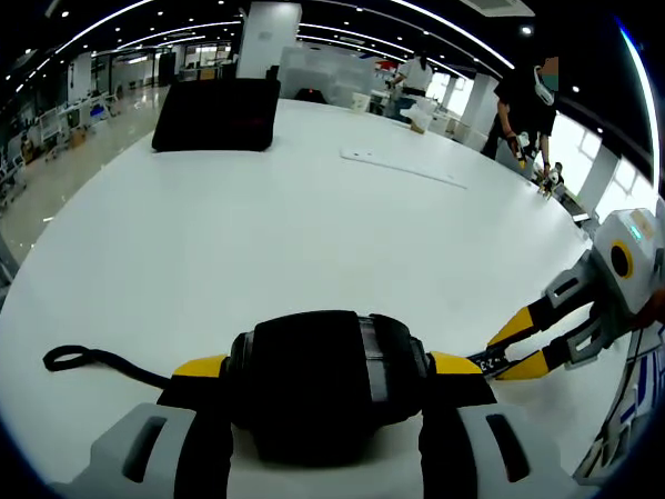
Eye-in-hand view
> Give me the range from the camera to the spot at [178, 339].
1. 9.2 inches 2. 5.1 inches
2
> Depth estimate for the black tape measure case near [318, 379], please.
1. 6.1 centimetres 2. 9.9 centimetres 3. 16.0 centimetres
1
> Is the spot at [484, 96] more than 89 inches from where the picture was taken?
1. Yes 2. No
1
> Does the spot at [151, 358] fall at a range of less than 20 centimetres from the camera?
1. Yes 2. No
1
